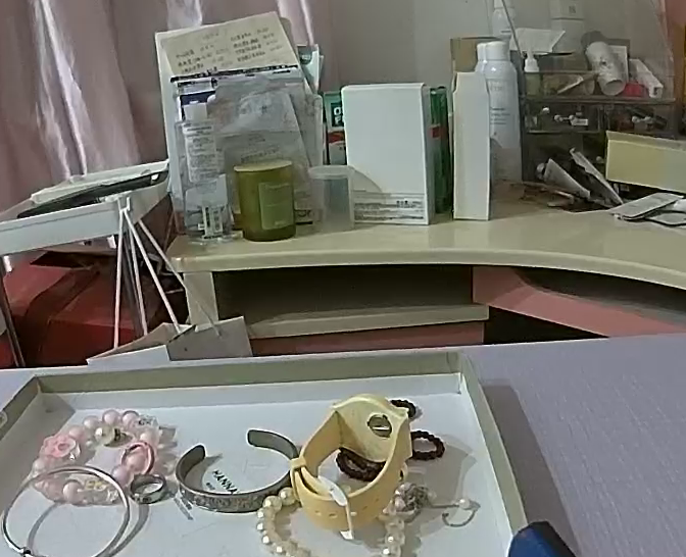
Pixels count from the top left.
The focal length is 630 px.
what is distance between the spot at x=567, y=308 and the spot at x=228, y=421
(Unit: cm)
49.1
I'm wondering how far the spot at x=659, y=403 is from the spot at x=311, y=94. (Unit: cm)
62.6
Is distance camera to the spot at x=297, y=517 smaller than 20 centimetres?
No
